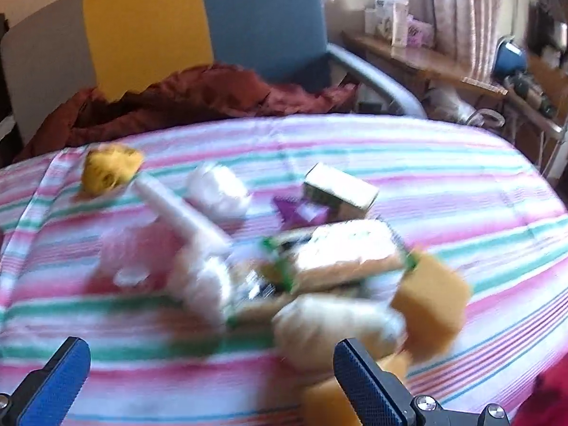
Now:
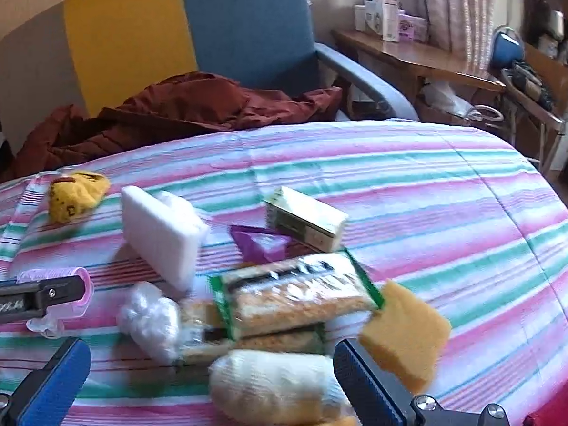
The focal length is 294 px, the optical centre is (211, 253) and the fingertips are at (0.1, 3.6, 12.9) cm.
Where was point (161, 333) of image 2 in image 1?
[212, 294]
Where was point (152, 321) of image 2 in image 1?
[202, 283]
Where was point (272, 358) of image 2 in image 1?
[337, 302]
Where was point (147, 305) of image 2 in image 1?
[195, 269]
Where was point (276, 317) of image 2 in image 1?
[328, 272]
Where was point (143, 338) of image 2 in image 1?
[193, 299]
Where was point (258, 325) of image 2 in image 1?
[312, 280]
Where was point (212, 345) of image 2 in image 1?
[267, 300]
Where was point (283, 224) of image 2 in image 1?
[318, 199]
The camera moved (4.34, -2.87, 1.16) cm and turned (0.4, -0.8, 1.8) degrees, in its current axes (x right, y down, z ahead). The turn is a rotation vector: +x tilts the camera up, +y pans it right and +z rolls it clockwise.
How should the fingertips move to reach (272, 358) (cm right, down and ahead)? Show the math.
Same point in image 1: (337, 302)
Lens distortion: too large to triangulate
Depth ≈ 14.9 cm
Right of the camera ≈ 3.3 cm
Down from the camera ≈ 5.7 cm
From the fingertips = (right, down, depth) - fingertips = (3.3, 5.7, 14.9) - (0.1, 3.6, 12.9) = (3.2, 2.1, 2.0) cm
Between the fingers? no
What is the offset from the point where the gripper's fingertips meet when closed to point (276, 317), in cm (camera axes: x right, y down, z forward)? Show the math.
Same point in image 1: (328, 272)
Lens distortion: too large to triangulate
Depth ≈ 17.9 cm
Right of the camera ≈ 4.1 cm
Down from the camera ≈ 4.0 cm
From the fingertips = (right, down, depth) - fingertips = (4.1, 4.0, 17.9) - (0.1, 3.6, 12.9) = (4.0, 0.4, 5.0) cm
Between the fingers? no
